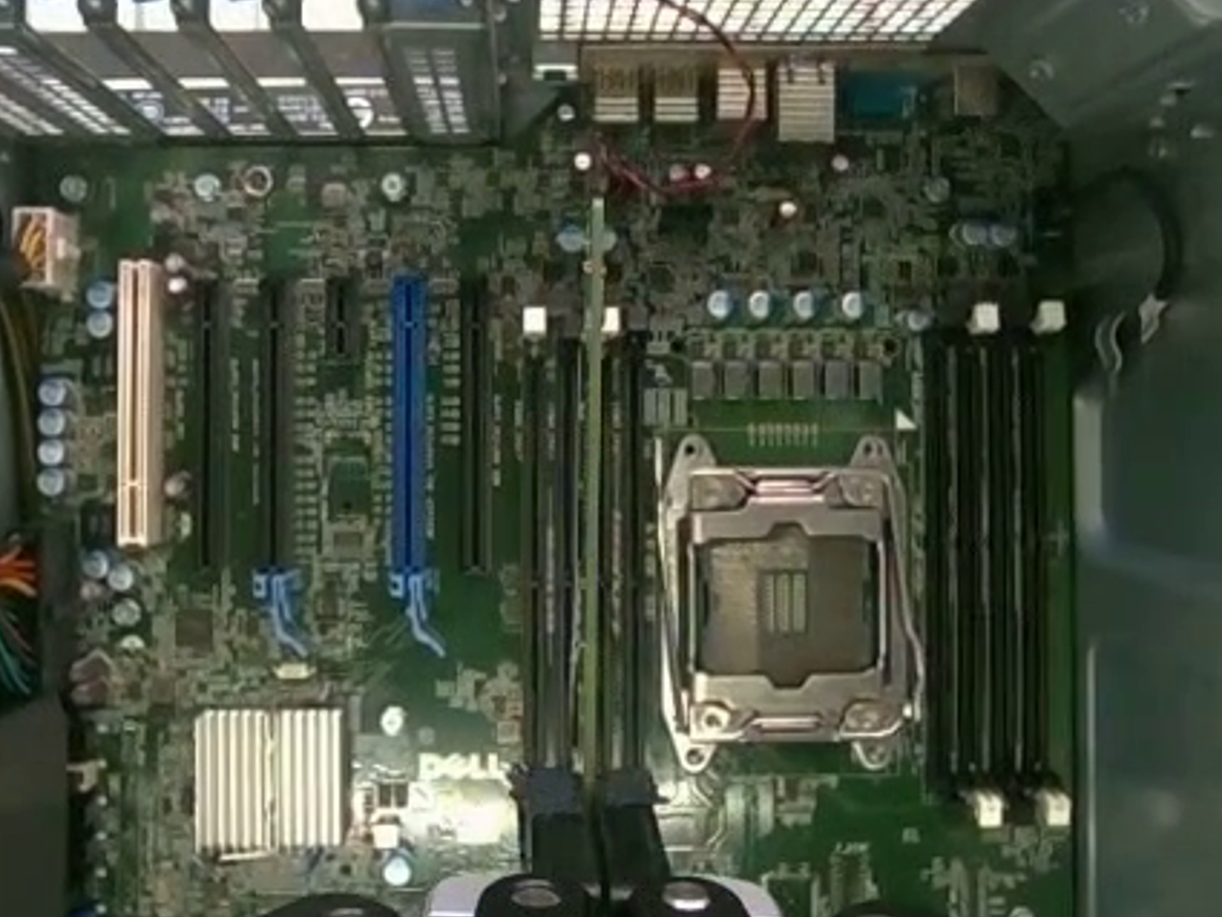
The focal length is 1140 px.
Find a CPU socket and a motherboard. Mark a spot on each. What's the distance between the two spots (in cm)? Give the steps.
CPU socket: pixel (792, 642), depth ≈ 35.0 cm
Motherboard: pixel (619, 435), depth ≈ 35.2 cm
Offset in the image plane ≈ 8.3 cm
Depth offset = 35.2 − 35.0 = 0.2 cm
Total distance = √(offset in the image plane² + depth offset²) = √(8.3² + 0.2²) = 8.3 cm
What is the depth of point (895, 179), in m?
0.358
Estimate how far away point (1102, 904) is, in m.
0.339
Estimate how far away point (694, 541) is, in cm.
34.6
